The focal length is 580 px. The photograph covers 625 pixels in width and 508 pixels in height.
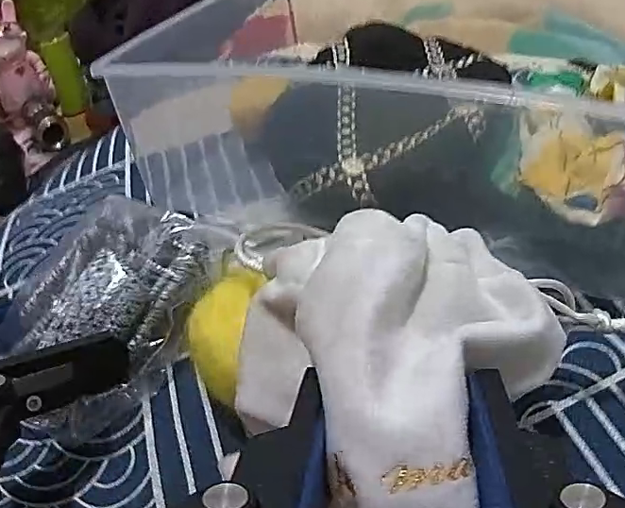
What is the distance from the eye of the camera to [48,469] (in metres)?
0.17

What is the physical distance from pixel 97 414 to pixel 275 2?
0.801 feet

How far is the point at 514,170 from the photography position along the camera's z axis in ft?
0.53

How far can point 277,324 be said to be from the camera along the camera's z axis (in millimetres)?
132

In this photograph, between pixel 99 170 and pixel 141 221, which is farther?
pixel 99 170

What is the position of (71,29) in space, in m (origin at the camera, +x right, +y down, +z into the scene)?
(-0.444, -0.394, 0.933)

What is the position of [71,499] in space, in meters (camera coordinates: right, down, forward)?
(-0.075, 0.073, 0.156)

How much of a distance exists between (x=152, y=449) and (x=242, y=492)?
0.10 meters

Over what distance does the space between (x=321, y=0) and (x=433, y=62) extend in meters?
0.51

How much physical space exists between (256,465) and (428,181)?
11.4cm

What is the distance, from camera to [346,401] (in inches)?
4.12

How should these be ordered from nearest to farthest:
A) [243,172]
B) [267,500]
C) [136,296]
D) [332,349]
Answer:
1. [267,500]
2. [332,349]
3. [136,296]
4. [243,172]

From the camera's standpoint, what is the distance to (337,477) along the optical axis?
0.333ft

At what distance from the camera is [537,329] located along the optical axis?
123mm

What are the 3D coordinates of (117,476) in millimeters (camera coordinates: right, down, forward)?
(-61, 66, 162)

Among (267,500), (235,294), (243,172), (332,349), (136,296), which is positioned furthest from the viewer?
(243,172)

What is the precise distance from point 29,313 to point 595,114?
182 mm

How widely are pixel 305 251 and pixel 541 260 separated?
8.6 centimetres

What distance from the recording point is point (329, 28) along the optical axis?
666 millimetres

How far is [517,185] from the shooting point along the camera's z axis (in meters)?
0.16

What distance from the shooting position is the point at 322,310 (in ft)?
0.39

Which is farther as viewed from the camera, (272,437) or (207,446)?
(207,446)

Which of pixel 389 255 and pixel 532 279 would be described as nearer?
pixel 389 255
